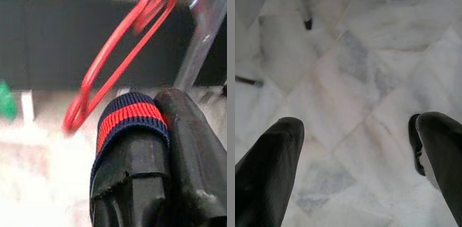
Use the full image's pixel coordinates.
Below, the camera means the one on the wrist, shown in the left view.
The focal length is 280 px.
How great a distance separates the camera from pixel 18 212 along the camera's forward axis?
839mm

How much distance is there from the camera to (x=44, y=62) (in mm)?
873

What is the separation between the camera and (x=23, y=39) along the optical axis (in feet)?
2.639

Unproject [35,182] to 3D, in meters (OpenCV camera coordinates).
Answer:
(-0.259, 0.227, 0.917)

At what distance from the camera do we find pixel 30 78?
2.965 feet

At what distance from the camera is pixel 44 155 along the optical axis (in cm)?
99.3

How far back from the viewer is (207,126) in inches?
2.85

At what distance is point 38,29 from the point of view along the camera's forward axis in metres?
0.794

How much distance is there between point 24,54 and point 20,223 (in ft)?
1.659

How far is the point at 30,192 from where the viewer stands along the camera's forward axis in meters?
0.888

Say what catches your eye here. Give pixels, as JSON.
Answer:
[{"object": "red-striped cuff", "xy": [130, 115]}]

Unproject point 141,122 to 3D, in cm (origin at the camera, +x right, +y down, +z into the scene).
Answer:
(0.7, 0.2, 6.9)

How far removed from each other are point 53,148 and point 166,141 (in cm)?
98.9
